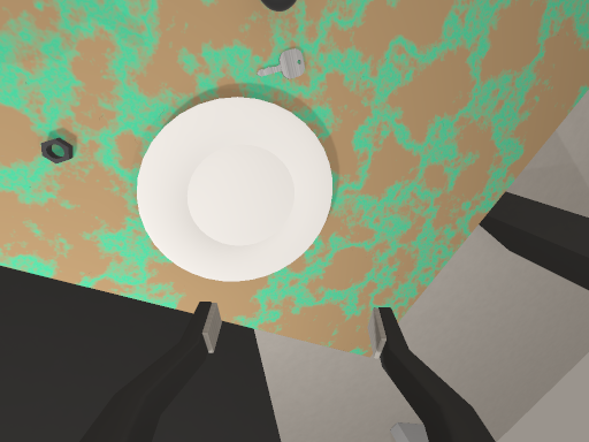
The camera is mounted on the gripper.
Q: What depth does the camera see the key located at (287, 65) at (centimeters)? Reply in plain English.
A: From the viewpoint of this photo, the key located at (287, 65) is 27.5 centimeters away.
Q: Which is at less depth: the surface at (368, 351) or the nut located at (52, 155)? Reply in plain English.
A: From the camera's viewpoint, the closer of the surface at (368, 351) and the nut located at (52, 155) is the nut located at (52, 155).
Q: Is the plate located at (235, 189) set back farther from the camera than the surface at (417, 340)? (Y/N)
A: N
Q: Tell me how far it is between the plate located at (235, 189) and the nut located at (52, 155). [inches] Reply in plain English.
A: distance from the plate located at (235, 189) to the nut located at (52, 155) is roughly 6.5 inches
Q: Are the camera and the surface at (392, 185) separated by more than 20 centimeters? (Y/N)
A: Y
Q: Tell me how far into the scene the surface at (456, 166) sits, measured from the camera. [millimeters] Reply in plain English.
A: The estimated depth of the surface at (456, 166) from the camera is 406 millimeters.
